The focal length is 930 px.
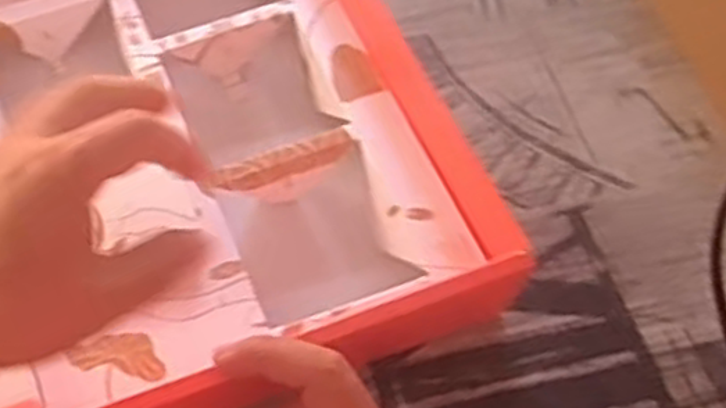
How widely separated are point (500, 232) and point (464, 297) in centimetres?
4.8

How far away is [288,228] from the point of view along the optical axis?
53.3 cm

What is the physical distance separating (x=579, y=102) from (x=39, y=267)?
0.38m

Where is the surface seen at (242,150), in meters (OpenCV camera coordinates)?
(-0.077, -0.034, 0.586)

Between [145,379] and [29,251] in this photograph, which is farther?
[145,379]

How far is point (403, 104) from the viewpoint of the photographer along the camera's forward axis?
53.4cm

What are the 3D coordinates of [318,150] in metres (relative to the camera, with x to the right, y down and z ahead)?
(-0.025, -0.030, 0.514)

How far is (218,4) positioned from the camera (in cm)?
61.8

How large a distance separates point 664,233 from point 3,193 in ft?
1.25

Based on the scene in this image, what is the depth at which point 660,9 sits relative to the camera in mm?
631

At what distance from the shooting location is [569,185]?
1.859ft

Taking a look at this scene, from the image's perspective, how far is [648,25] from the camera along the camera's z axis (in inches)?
25.04

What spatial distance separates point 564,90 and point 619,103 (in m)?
0.03

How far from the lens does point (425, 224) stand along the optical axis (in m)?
0.50

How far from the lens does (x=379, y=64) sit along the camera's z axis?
1.777ft

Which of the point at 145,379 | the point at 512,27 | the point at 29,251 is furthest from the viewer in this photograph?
the point at 512,27

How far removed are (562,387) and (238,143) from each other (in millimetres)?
237

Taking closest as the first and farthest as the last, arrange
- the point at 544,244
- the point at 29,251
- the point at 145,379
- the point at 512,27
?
the point at 29,251
the point at 145,379
the point at 544,244
the point at 512,27

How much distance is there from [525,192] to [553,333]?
8.6cm

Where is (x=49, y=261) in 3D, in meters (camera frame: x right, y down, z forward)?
(-0.111, 0.021, 0.318)

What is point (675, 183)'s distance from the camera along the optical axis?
0.58 m
